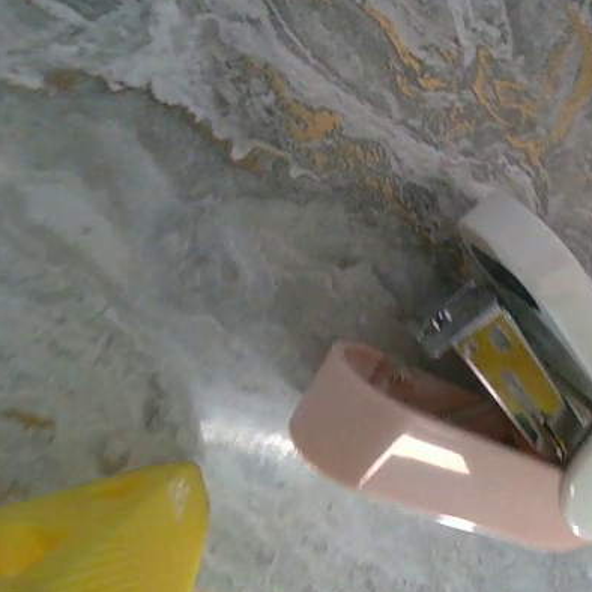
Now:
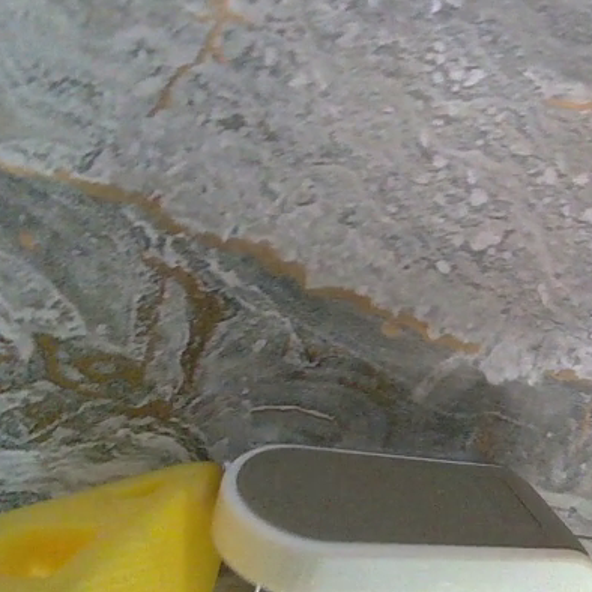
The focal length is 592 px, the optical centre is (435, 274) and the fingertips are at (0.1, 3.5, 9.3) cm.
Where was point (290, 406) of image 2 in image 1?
out of view
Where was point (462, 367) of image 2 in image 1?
out of view
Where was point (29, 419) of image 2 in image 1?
[448, 121]
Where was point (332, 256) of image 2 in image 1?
out of view
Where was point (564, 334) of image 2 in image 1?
out of view
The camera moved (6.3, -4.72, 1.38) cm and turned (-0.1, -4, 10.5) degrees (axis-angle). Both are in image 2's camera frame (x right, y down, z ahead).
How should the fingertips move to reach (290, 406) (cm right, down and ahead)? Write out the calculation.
In image 1: out of view, so can't triangulate
Estimated depth ≈ 9.9 cm
Right of the camera = (x − centre x) × depth ÷ focal length = (290 − 435) × 9.9 ÷ 592 = -2.4 cm
Down from the camera = (y − centre y) × depth ÷ focal length = (406 − 274) × 9.9 ÷ 592 = 2.2 cm
From the fingertips = (right, down, depth) − fingertips = (-2.4, 2.2, 9.9) − (0.1, 3.5, 9.3) = (-2.5, -1.3, 0.6) cm
Would the fingertips close on that exact spot? maybe
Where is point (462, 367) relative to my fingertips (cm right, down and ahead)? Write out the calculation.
In image 1: out of view, so can't triangulate
Estimated depth ≈ 11.0 cm
Right of the camera = (x − centre x) × depth ÷ focal length = (462 − 435) × 11.0 ÷ 592 = 0.5 cm
Down from the camera = (y − centre y) × depth ÷ focal length = (367 − 274) × 11.0 ÷ 592 = 1.7 cm
From the fingertips = (right, down, depth) − fingertips = (0.5, 1.7, 11.0) − (0.1, 3.5, 9.3) = (0.4, -1.8, 1.7) cm
Would the fingertips close on that exact spot? no
